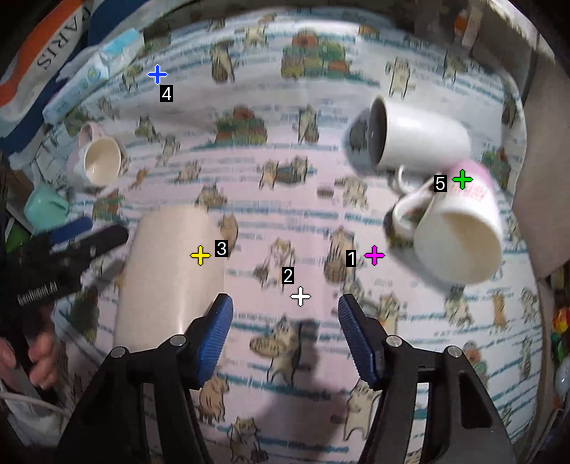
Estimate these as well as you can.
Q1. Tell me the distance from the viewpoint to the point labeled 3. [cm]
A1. 13.1

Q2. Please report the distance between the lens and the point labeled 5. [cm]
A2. 13.6

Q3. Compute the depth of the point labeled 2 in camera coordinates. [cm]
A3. 16.4

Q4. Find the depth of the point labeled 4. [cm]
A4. 17.2

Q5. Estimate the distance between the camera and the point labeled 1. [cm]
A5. 17.8

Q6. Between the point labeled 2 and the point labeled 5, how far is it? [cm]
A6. 17.1

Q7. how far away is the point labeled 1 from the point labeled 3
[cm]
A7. 13.8

